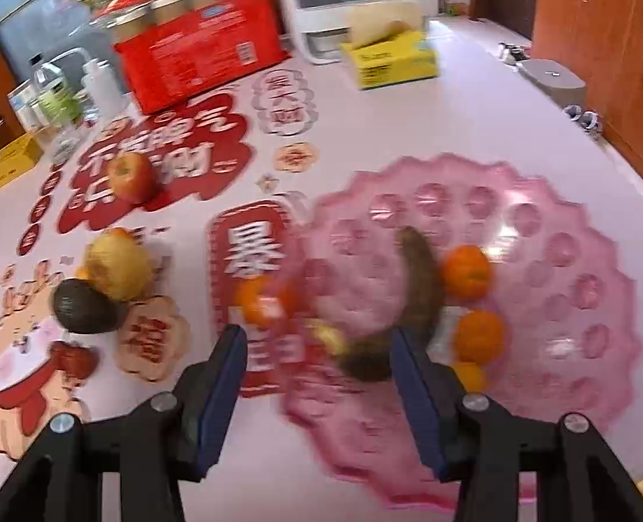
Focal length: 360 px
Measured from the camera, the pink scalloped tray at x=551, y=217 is 25.6 cm away.
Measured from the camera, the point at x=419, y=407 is 8.1 cm away.
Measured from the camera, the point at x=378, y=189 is 29.2 cm away.
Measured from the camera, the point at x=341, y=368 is 23.2 cm away.
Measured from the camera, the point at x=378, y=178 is 29.1 cm away.
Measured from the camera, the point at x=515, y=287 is 27.2 cm away.
